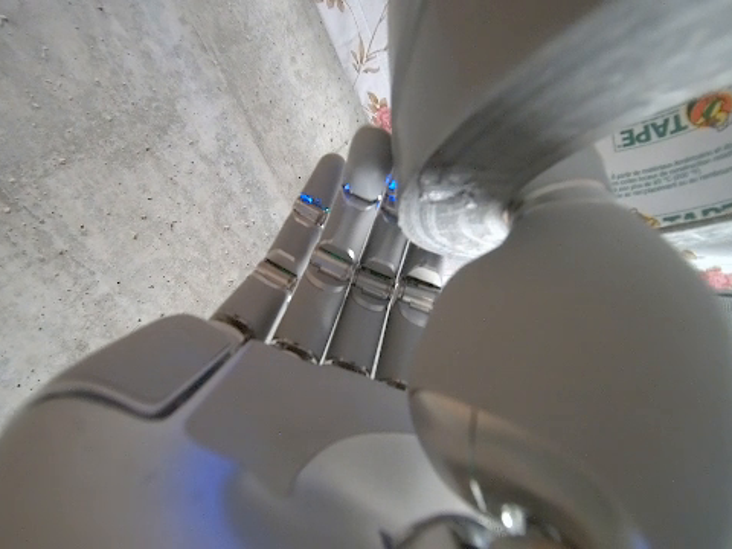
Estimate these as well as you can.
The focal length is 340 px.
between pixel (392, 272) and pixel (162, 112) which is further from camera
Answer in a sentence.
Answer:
From the camera's viewpoint, the farther of pixel (392, 272) and pixel (162, 112) is pixel (162, 112).
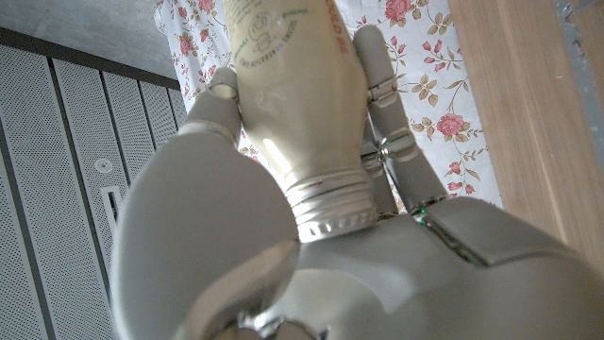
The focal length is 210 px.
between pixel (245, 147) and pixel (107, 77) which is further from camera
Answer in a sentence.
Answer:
From the camera's viewpoint, the farther of pixel (245, 147) and pixel (107, 77) is pixel (107, 77).
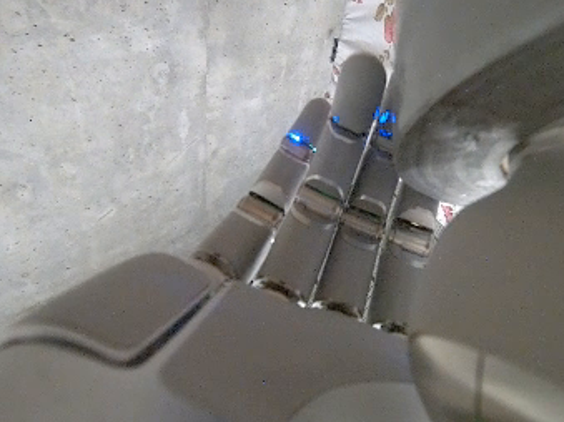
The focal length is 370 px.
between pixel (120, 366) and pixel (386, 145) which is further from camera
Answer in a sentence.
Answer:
From the camera's viewpoint, the farther of pixel (120, 366) and pixel (386, 145) is pixel (386, 145).
